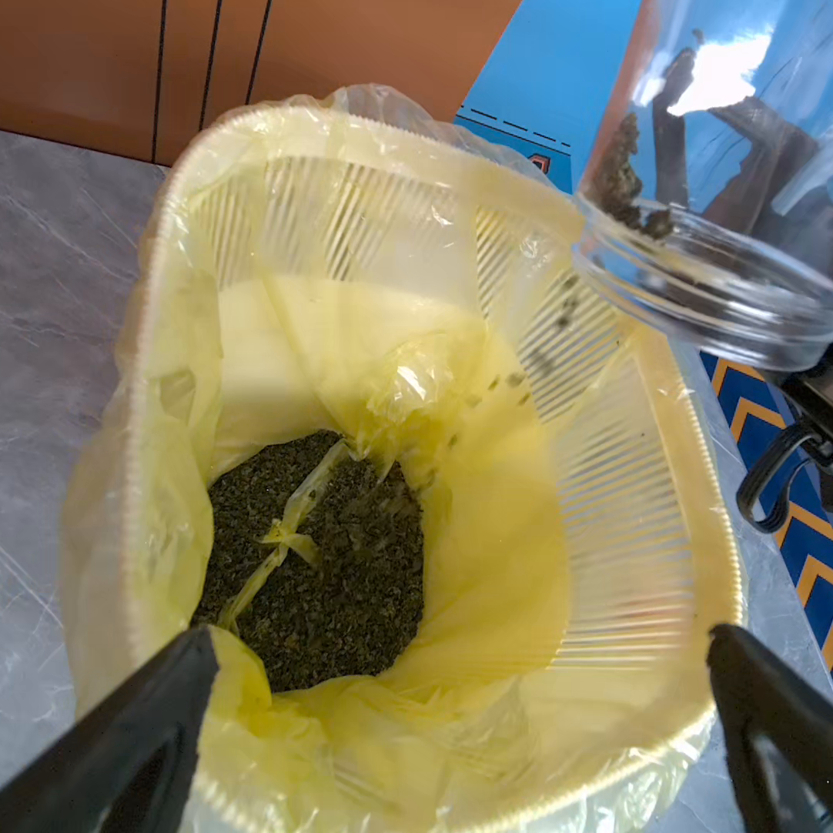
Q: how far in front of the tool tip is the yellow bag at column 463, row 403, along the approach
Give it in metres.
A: 0.277 m
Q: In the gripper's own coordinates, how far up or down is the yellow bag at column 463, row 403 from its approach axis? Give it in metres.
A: 0.116 m down
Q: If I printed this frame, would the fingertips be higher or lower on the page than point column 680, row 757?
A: higher
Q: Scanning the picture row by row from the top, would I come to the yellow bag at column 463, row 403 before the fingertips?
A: yes
